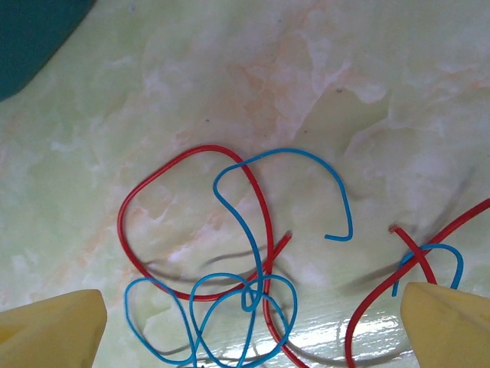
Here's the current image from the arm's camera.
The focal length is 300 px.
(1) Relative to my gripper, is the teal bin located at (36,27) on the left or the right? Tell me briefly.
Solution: The teal bin? left.
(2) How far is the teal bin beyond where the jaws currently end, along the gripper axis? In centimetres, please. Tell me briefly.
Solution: 11.4 cm forward.
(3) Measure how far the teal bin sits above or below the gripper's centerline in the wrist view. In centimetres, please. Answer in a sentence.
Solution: Nudge it 8.3 cm up.
